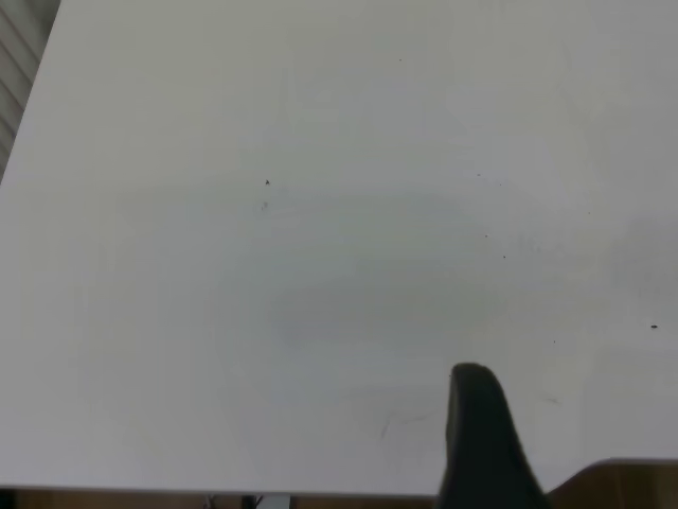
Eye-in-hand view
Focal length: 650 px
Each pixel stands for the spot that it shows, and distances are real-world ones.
How far does the spot at column 120, row 173 sit from the spot at column 209, row 79?
about 11.2cm

I'd like to know the distance between the spot at column 171, row 128 and the spot at column 20, row 440.
about 25.6cm

How much farther from the camera is the spot at column 209, row 79 than the spot at column 177, row 427?
about 13.2cm

Could you work out the distance between the spot at column 177, row 427 and the spot at column 141, row 200?
about 17.9cm

How far into the scene is the spot at column 334, row 373, counting from the camera?
about 42.9cm

delta depth the spot at column 141, row 200 vs the spot at column 20, row 440?
about 7.9cm

Looking at this photo, what's the depth of the spot at column 171, row 128?
about 52.7cm

Say the depth of the spot at column 120, row 173.
about 50.9cm

